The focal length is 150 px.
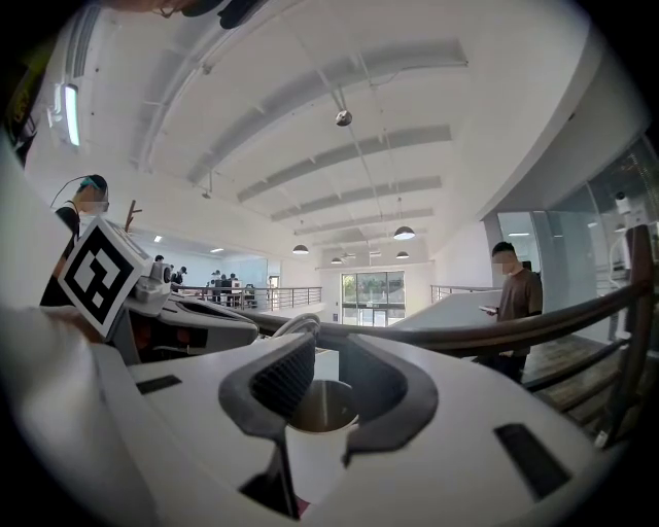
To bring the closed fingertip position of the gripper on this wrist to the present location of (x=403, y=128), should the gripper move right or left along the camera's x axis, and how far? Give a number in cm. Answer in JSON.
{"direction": "right", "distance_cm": 131.8}

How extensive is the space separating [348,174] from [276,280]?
4.300 metres

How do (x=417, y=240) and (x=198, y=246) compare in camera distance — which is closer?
(x=198, y=246)

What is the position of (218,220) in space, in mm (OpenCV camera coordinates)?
(-3487, -1246, 4191)

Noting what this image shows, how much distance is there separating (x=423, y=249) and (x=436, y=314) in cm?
494.8

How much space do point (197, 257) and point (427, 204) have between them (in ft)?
26.197

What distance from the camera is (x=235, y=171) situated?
3076 mm

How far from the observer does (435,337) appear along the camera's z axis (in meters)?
0.330

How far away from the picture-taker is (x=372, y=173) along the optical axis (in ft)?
11.020

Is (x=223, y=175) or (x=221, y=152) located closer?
(x=221, y=152)

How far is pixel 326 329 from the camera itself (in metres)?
0.461

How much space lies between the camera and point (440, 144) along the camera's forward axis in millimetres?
2208

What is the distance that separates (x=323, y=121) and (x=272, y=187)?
2.097 metres

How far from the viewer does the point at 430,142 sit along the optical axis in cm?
214.6

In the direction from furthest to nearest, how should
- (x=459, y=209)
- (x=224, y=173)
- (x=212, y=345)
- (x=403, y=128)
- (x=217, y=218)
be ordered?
(x=217, y=218) → (x=224, y=173) → (x=459, y=209) → (x=403, y=128) → (x=212, y=345)

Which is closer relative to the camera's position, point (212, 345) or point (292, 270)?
point (212, 345)

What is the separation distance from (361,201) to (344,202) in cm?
51.4

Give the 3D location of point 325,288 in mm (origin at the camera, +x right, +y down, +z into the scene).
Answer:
(-164, 1206, 6499)

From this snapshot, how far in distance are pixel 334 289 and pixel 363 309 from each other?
147.5 centimetres

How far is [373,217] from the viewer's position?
5377 mm

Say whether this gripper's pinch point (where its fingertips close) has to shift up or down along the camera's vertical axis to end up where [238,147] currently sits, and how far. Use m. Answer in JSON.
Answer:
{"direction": "up", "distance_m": 2.087}

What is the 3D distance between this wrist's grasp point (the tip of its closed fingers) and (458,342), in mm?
414

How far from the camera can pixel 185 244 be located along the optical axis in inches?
166.42

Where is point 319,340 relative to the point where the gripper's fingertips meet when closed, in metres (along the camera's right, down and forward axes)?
(-0.025, 0.202, 0.354)

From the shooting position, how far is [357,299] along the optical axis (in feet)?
20.268

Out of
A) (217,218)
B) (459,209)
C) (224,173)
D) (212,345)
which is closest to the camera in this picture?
(212,345)

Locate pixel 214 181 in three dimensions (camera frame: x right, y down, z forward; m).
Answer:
(-3.006, -2.060, 3.246)
